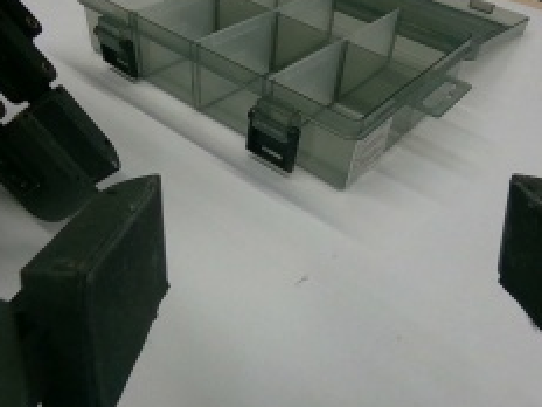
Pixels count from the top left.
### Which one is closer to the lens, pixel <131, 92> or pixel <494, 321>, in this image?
pixel <494, 321>

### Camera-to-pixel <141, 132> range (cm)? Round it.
26 centimeters

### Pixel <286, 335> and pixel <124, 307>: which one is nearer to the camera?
pixel <124, 307>

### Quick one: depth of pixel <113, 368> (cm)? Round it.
7 centimeters

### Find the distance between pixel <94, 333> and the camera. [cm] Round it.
7 centimeters

